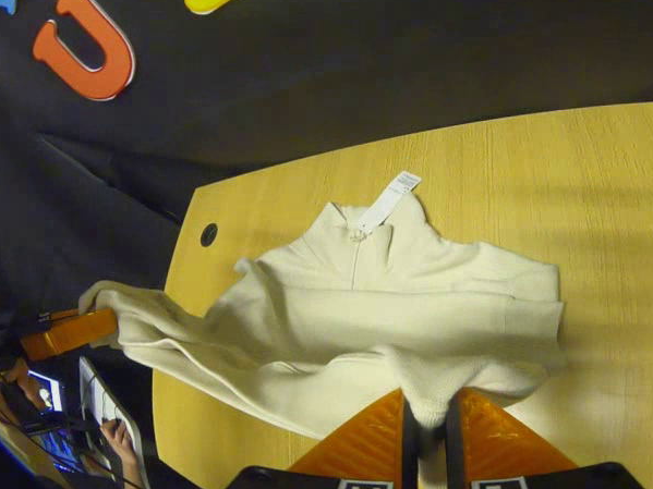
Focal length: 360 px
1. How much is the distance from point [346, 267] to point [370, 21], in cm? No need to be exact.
36 cm.
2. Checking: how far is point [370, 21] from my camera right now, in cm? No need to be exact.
32 cm.
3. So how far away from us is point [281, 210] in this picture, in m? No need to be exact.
0.64 m.
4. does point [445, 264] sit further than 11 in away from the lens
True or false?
True.
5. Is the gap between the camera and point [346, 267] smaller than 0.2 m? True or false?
False.
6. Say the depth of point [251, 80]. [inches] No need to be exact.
18 in.
